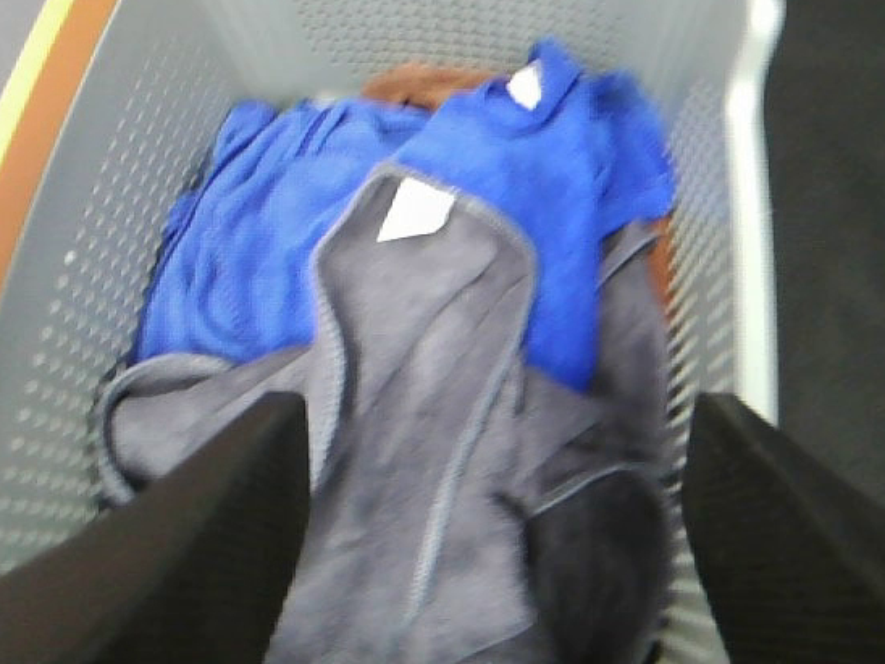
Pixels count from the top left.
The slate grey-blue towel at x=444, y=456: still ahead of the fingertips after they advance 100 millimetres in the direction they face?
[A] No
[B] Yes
B
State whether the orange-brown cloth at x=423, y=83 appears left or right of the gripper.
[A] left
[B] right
A
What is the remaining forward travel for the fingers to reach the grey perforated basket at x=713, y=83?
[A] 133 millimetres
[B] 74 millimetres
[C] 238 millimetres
C
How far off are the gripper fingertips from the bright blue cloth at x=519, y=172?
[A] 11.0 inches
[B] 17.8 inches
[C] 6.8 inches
A
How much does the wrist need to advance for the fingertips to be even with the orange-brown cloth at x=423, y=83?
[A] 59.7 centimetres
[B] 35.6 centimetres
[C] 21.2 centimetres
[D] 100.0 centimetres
B
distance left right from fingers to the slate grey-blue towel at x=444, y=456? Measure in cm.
1.9 centimetres to the left
